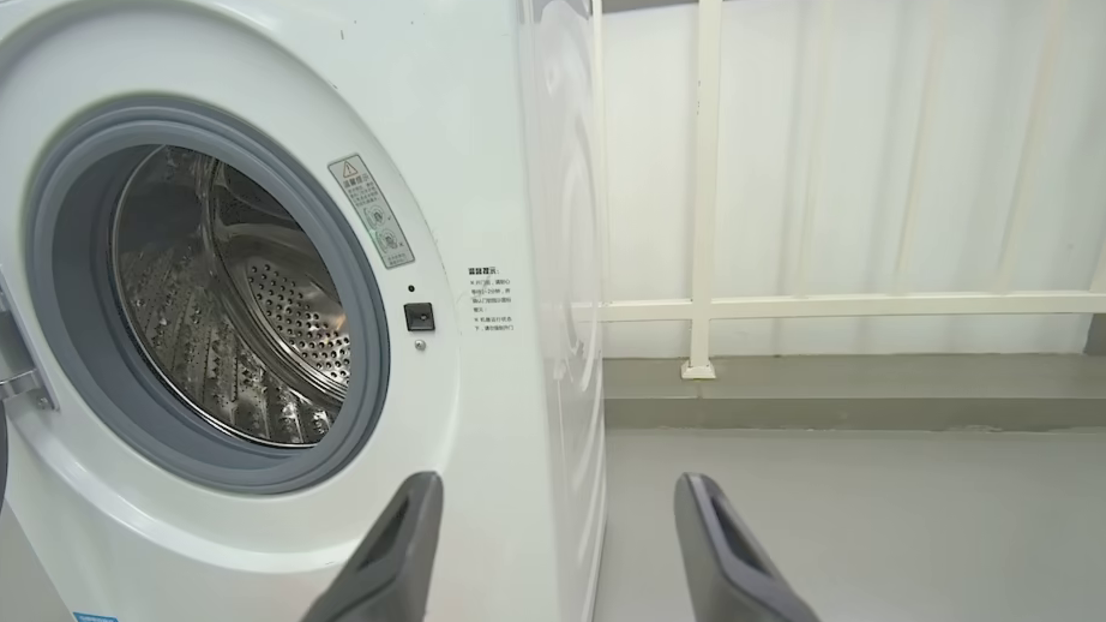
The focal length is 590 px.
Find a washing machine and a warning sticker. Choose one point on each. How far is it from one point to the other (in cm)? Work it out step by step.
Washing machine: at (185, 294), depth ≈ 69.5 cm
Warning sticker: at (350, 174), depth ≈ 40.9 cm
Difference across the image ≈ 29.1 cm
Depth difference = 69.5 - 40.9 = 28.6 cm
Total distance = sqrt(difference across the image^2 + depth difference^2) = sqrt(29.1^2 + 28.6^2) = 40.8 cm
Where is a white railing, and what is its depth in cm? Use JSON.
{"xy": [900, 303], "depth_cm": 114.9}
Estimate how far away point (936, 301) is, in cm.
114.1
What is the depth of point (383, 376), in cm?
47.7
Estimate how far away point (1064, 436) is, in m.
1.041
